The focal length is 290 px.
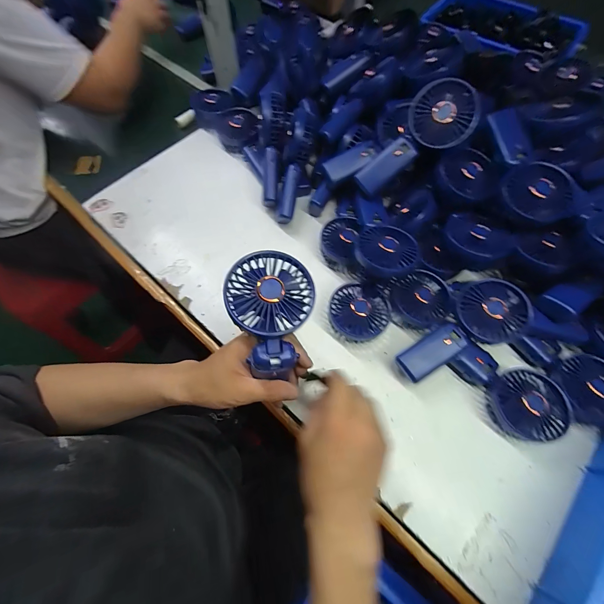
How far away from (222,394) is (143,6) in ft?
3.23

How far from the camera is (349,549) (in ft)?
0.78

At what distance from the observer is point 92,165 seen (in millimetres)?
624

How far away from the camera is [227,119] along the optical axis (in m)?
0.59

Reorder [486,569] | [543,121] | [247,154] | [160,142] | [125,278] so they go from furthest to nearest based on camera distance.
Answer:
[125,278]
[160,142]
[247,154]
[543,121]
[486,569]

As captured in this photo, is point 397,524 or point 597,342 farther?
point 597,342

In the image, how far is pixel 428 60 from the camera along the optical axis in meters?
0.47

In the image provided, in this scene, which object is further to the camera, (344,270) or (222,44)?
(222,44)

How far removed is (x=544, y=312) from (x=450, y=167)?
0.787 feet

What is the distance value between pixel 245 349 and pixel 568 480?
43.0 centimetres

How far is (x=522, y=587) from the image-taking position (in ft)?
1.05

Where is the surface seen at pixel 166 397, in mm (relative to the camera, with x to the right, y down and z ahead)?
(-146, 103, 317)

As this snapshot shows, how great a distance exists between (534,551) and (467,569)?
8.0cm

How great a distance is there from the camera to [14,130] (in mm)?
570

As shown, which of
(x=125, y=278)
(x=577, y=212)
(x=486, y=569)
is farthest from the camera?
(x=125, y=278)

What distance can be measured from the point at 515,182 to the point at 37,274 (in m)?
1.21

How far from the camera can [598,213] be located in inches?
14.82

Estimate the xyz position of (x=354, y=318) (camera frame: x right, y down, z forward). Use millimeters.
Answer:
(74, 23, 414)

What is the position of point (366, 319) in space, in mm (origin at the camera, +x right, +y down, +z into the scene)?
(90, 24, 411)

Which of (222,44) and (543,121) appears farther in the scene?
(222,44)

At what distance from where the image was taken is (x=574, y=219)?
1.236 ft

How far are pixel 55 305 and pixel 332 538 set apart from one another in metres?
0.97

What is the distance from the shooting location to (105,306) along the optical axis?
1079 mm
